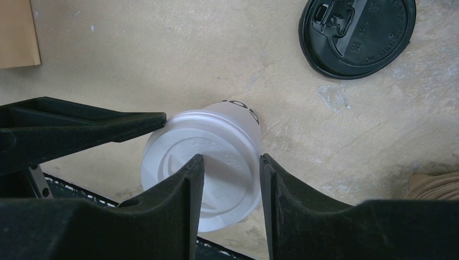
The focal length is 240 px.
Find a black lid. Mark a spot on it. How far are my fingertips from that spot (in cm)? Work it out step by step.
Where the fingertips would meet: at (231, 157), depth: about 15.0 cm
Black lid: at (356, 32), depth: about 19.2 cm
Ahead = object depth - fingertip depth = 19.2 - 15.0 = 4.2 cm
Right of the fingertips: about 10.3 cm
Down from the fingertips: about -9.9 cm
Total distance = sqrt(ahead^2 + right^2 + down^2) = sqrt(4.2^2 + 10.3^2 + (-9.9)^2) = 14.9 cm
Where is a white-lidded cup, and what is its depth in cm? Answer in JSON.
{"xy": [215, 131], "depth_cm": 14.5}
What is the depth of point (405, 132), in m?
0.232
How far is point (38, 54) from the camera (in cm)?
28.2
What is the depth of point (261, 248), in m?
0.323
